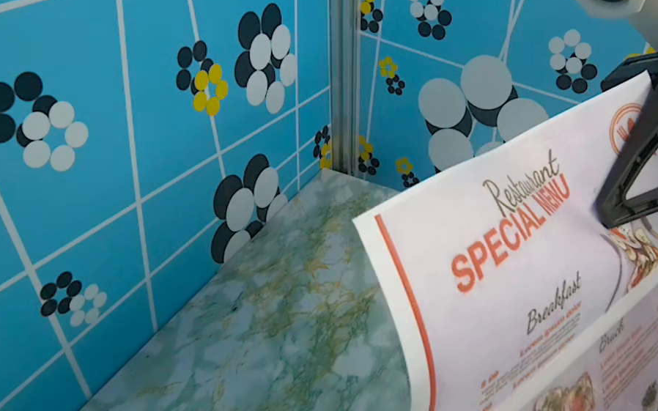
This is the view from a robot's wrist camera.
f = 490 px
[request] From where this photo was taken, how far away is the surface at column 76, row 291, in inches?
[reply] About 19.3 in.
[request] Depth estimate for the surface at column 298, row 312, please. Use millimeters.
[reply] That's 611 mm.
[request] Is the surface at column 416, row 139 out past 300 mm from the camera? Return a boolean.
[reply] true
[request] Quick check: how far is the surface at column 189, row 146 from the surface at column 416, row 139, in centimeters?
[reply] They're about 37.2 cm apart.
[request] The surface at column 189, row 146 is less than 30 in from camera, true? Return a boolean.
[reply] true
